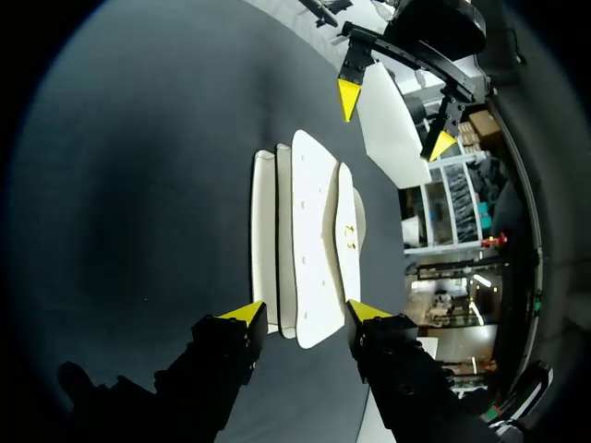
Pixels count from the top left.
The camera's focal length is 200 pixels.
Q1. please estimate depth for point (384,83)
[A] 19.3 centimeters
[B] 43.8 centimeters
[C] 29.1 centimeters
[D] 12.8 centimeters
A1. B

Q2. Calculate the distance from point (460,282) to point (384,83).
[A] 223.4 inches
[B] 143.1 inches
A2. B

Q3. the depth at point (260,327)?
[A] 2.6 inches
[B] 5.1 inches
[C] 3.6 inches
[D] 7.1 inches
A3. C

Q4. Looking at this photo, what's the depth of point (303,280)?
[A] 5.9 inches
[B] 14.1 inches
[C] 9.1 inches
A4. A

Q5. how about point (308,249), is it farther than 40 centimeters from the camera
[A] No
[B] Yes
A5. A

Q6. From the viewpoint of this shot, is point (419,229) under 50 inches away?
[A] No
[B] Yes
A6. A

